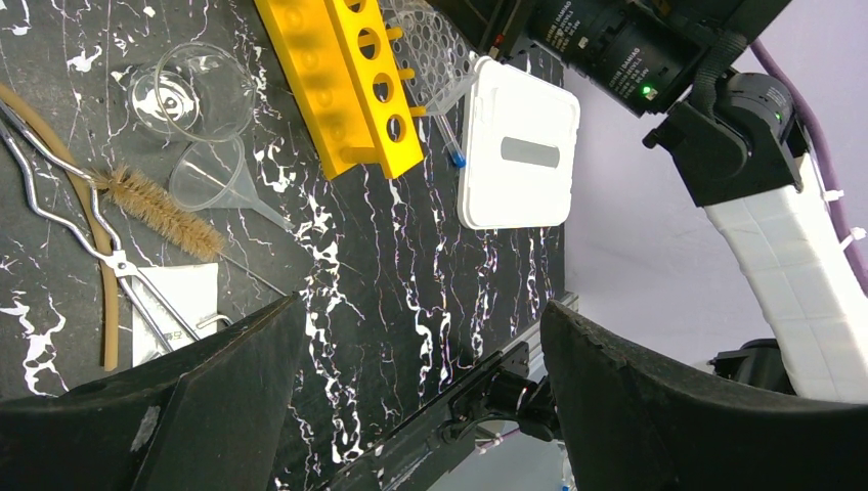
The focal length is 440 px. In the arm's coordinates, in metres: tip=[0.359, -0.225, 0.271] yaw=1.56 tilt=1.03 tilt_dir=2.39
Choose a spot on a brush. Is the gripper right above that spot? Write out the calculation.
Brush: at (134, 191)
Where the gripper would land: (166, 232)
Offset right in the image ≈ -0.017 m
Offset up in the image ≈ 0.029 m
Image right, in the arm's axes = (cos(yaw), sin(yaw)) = (cos(1.56), sin(1.56)) = (0.011, 1.000)
Image up, in the arm's axes = (-sin(yaw), cos(yaw)) = (-1.000, 0.011)
Move = offset right × image right + offset up × image up = -0.017 × (0.011, 1.000) + 0.029 × (-1.000, 0.011) = (-0.029, -0.017) m
New position = tip + move = (0.359, -0.225) + (-0.029, -0.017) = (0.330, -0.242) m
Length of the move = √((-0.029)² + (-0.017)²) = 0.034 m
Lined up (within 0.02 m)? 0.034 ≥ 0.02, so no
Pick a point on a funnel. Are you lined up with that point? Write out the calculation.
Funnel: at (209, 181)
Where the gripper would land: (166, 232)
Offset right in the image ≈ 0.038 m
Offset up in the image ≈ 0.033 m
Image right, in the arm's axes = (cos(yaw), sin(yaw)) = (cos(1.56), sin(1.56)) = (0.011, 1.000)
Image up, in the arm's axes = (-sin(yaw), cos(yaw)) = (-1.000, 0.011)
Move = offset right × image right + offset up × image up = 0.038 × (0.011, 1.000) + 0.033 × (-1.000, 0.011) = (-0.033, 0.038) m
New position = tip + move = (0.359, -0.225) + (-0.033, 0.038) = (0.326, -0.187) m
Length of the move = √((-0.033)² + 0.038²) = 0.050 m
Lined up (within 0.02 m)? 0.050 ≥ 0.02, so no
